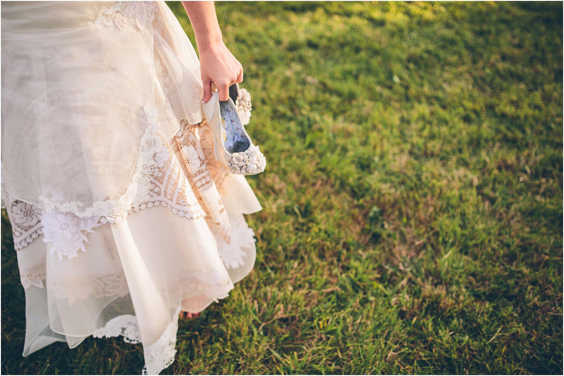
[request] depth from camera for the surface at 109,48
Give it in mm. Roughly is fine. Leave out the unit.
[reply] 1079
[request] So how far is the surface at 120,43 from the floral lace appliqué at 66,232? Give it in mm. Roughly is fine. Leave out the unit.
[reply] 475
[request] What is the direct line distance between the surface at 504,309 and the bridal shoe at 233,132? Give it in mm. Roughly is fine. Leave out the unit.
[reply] 1095
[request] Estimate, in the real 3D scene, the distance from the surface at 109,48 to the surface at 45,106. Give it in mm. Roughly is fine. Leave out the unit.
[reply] 196
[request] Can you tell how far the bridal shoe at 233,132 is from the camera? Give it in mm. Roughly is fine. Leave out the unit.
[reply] 1240
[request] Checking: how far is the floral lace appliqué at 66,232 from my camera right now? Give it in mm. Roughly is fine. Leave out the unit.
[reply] 1176
